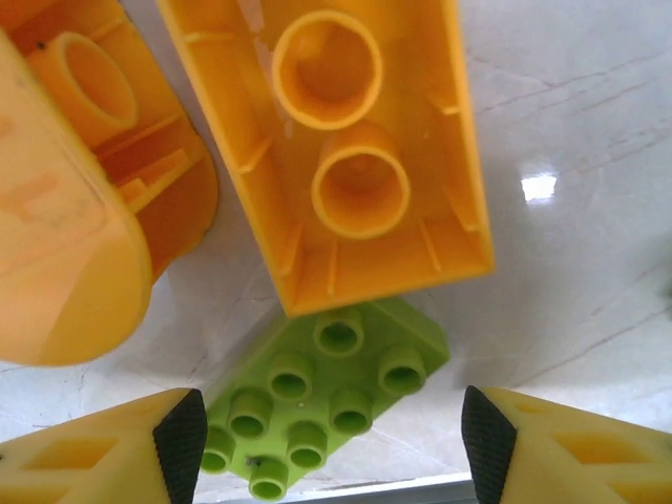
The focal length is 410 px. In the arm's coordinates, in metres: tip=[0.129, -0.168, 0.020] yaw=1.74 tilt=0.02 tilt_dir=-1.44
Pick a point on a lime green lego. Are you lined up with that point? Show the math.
Lime green lego: pixel (313, 382)
Going straight down, the gripper lands at: (333, 409)
Error right in the image: about -0.004 m
Error up in the image: about 0.011 m
Image right, in the arm's axes = (cos(yaw), sin(yaw)) = (cos(1.74), sin(1.74)) = (-0.168, 0.986)
Image up, in the arm's axes = (-sin(yaw), cos(yaw)) = (-0.986, -0.168)
Move = error right * image right + error up * image up = -0.004 * (-0.168, 0.986) + 0.011 * (-0.986, -0.168) = (-0.010, -0.006) m
New position = tip + move = (0.129, -0.168) + (-0.010, -0.006) = (0.119, -0.174) m
Distance to move = sqrt((-0.010)^2 + (-0.006)^2) = 0.012 m
Lined up (within 0.02 m)? 0.012 < 0.02, so yes
